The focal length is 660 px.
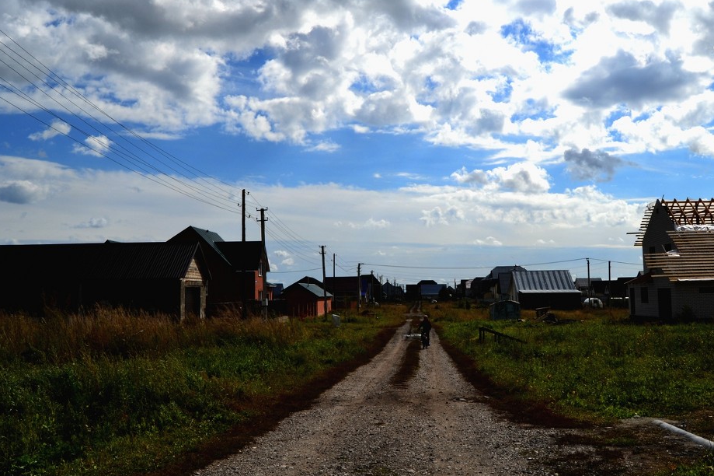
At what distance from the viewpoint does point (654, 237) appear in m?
43.4

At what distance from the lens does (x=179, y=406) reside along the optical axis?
1279cm

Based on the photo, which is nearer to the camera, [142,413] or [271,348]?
[142,413]

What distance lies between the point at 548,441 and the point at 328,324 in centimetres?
3550

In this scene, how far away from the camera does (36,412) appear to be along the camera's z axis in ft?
37.1

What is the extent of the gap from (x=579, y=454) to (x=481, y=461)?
4.71 feet

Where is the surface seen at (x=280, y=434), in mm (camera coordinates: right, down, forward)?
(-1298, 3345, 11386)

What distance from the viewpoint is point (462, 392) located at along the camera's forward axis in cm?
1621

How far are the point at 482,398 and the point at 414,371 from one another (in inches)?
227

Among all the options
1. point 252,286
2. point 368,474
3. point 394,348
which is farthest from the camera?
point 252,286

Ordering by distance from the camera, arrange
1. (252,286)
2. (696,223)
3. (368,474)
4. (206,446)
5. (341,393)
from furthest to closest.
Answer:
(252,286)
(696,223)
(341,393)
(206,446)
(368,474)

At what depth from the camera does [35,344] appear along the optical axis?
17.4 m

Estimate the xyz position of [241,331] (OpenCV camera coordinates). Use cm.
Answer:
(-410, 331, 2354)

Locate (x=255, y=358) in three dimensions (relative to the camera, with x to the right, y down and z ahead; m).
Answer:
(-3.02, 3.59, 19.90)

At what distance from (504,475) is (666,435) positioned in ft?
11.2

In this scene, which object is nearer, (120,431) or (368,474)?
(368,474)

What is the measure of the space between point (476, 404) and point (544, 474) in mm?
6163

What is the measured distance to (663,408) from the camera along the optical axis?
12.5 m

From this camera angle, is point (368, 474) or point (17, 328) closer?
point (368, 474)

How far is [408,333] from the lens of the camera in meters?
42.3

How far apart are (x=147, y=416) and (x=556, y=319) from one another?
125ft

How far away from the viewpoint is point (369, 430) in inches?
448

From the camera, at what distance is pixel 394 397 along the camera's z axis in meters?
15.4
